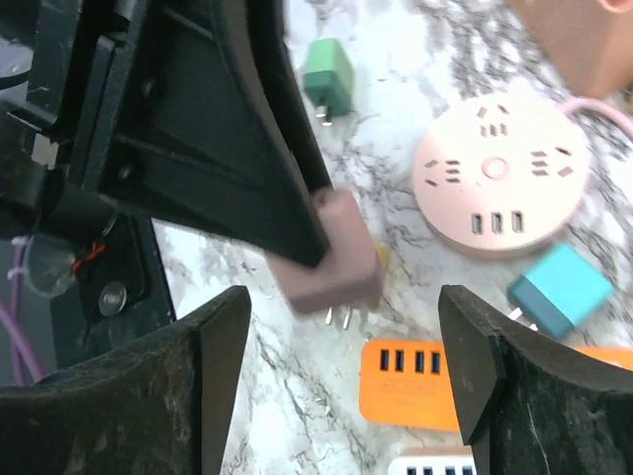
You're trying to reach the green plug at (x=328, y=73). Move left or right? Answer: Left.
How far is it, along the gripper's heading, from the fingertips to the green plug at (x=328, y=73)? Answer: About 8.6 inches.
